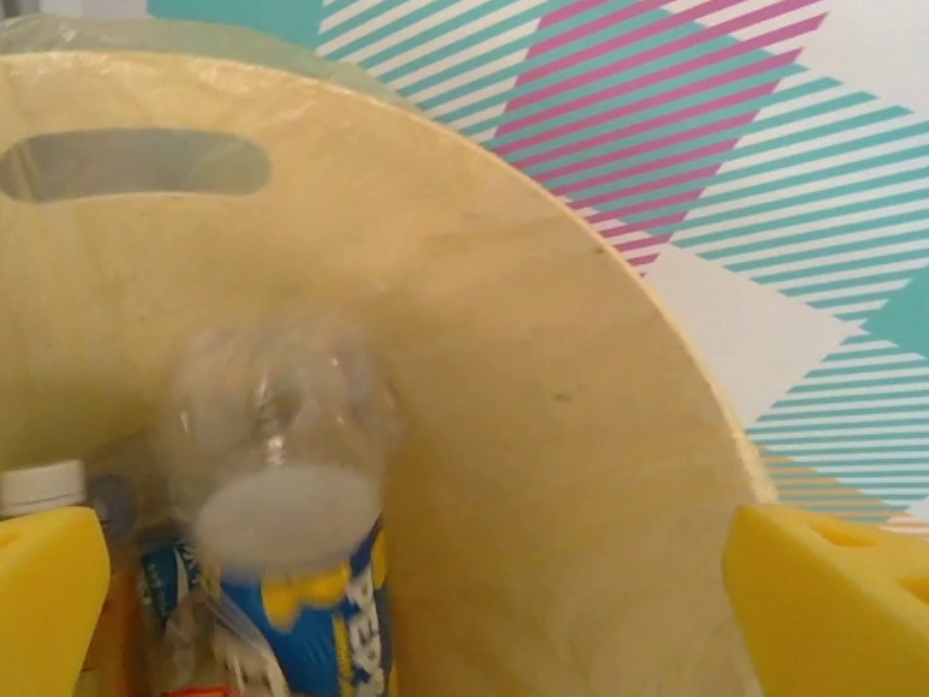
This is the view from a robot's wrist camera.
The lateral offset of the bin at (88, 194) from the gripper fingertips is 11 centimeters left.
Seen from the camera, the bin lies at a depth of 23 centimeters.
